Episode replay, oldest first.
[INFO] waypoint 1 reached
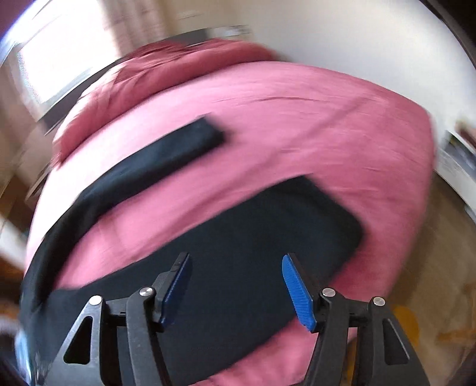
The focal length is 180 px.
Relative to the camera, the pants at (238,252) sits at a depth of twenty centimetres.
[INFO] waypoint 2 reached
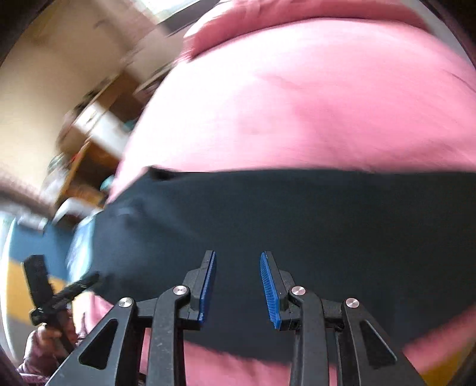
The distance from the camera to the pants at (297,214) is seventeen centimetres.
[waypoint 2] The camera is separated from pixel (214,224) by twenty-one centimetres.
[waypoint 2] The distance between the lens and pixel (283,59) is thirty-five centimetres.
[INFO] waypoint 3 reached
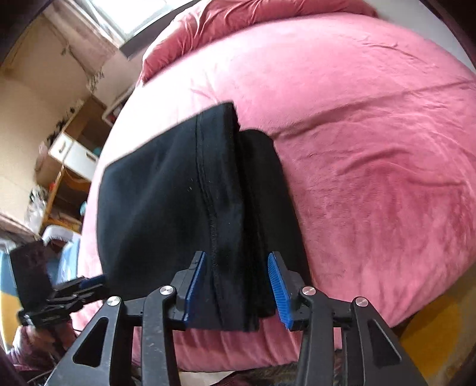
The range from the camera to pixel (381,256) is thirteen centimetres.
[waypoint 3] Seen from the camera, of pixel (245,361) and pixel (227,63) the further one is pixel (227,63).
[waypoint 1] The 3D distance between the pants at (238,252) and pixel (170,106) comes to sixty-eight centimetres.
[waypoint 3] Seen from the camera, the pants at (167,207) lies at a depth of seventeen centimetres.
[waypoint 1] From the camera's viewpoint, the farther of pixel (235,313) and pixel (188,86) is pixel (188,86).
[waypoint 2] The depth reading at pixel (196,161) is thirty centimetres.
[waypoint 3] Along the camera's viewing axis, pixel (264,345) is fourteen centimetres out.
